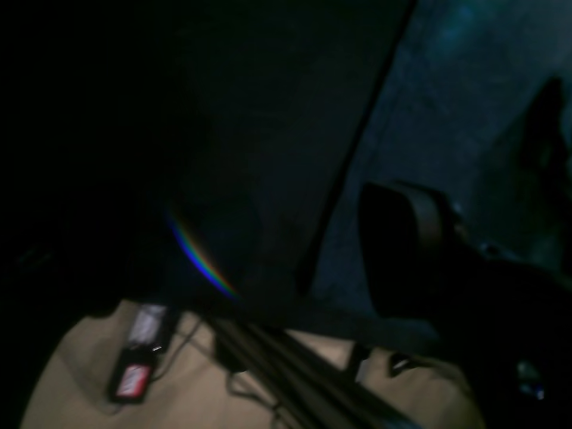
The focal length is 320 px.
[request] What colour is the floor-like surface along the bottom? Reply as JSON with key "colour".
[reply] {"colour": "beige"}
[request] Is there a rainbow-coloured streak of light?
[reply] Yes, on the dark area.
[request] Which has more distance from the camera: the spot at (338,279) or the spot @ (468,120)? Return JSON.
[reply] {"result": "spot @ (468,120)"}
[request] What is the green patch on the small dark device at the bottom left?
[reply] The patch is red, not green.
